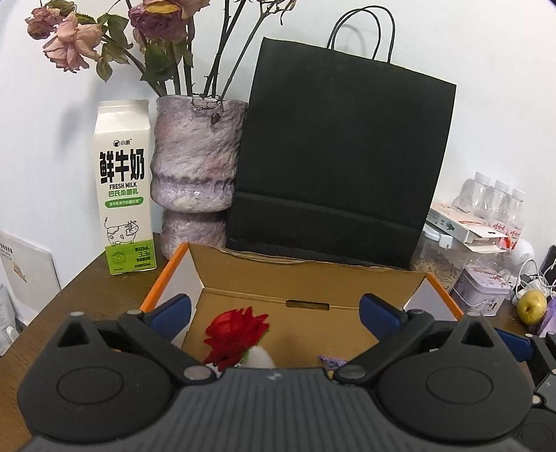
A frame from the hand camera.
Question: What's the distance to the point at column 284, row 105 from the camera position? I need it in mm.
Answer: About 285 millimetres.

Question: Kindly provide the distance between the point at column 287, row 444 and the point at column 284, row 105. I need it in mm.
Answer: About 307 millimetres.

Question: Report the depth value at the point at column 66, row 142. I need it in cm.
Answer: About 41.7 centimetres.

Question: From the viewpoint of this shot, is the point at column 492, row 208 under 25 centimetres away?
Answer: No.

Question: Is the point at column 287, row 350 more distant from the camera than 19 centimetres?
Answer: Yes.

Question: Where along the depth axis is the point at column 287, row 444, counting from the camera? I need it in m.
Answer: About 0.036 metres.

